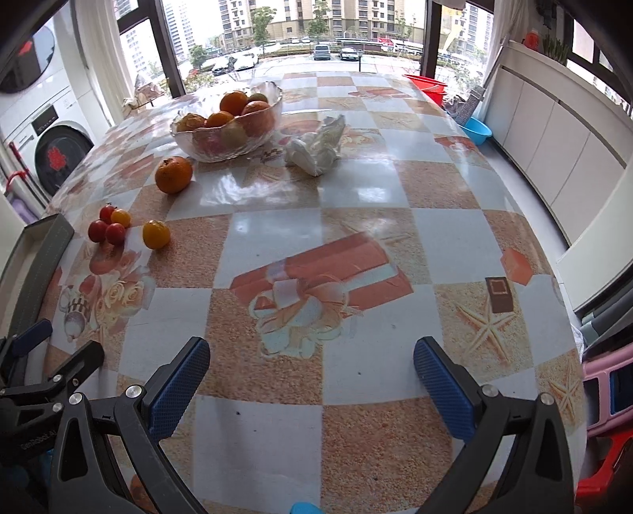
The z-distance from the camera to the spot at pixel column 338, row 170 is 191 millimeters.
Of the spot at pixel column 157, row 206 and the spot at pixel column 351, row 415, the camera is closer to the spot at pixel column 351, row 415.
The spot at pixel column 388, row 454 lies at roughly 86 millimeters from the camera.
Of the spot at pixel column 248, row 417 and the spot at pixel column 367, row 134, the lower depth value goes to the spot at pixel column 248, row 417.
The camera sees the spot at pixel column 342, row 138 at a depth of 220 millimeters.
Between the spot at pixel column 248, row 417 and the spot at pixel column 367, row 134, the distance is 263 millimeters.
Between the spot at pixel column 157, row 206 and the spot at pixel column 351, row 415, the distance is 225 millimeters.
